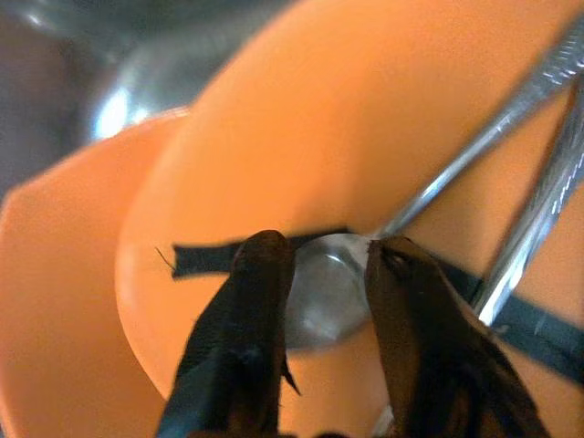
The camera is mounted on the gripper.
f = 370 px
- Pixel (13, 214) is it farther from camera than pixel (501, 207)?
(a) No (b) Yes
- b
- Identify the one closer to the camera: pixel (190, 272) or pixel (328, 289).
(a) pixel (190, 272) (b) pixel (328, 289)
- b
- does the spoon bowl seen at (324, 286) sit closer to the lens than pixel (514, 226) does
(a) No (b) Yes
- a
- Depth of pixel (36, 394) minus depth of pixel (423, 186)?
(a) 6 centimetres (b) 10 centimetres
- a
